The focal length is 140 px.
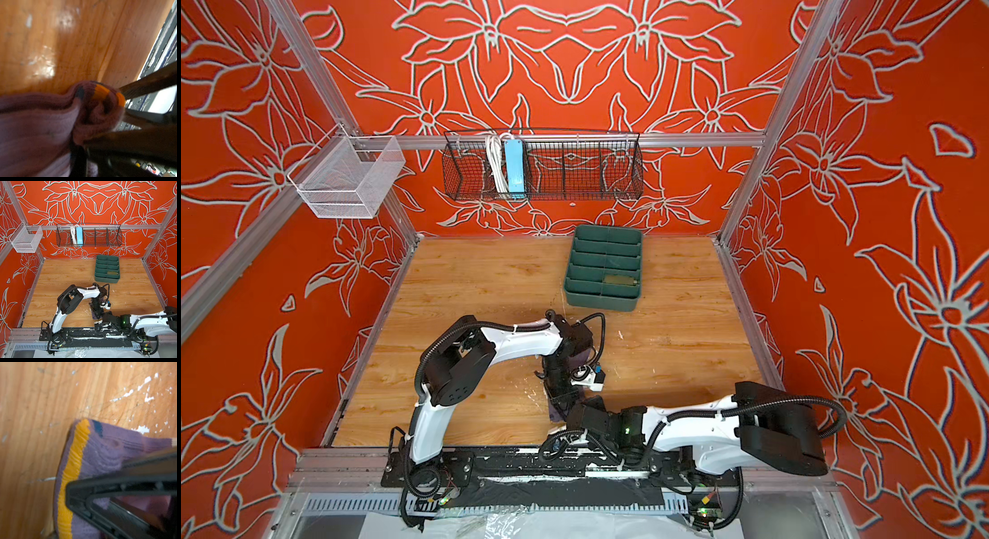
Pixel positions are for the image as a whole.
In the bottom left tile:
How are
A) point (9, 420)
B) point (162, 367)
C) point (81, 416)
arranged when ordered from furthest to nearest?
point (162, 367) > point (81, 416) > point (9, 420)

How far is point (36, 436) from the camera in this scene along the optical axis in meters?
0.078

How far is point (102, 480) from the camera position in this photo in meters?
0.070

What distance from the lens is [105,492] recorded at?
7.1 cm

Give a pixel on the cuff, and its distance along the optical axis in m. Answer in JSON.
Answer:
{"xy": [71, 470], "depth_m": 0.078}

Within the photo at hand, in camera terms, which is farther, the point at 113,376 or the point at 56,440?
the point at 113,376

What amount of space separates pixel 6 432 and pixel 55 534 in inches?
2.46

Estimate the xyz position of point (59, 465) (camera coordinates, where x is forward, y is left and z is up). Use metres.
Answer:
(0.089, 0.018, -0.009)

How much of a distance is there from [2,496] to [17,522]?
0.017m

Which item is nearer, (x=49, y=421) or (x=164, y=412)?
(x=49, y=421)

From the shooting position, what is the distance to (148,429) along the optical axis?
0.150 metres

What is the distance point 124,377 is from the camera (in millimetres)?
117

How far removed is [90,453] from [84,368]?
2.10 inches

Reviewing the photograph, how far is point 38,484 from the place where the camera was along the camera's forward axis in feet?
0.267

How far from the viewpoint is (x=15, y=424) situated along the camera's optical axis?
71 millimetres

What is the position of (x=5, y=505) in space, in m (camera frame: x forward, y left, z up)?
(0.071, 0.043, -0.027)

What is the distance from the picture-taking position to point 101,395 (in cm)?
10.4
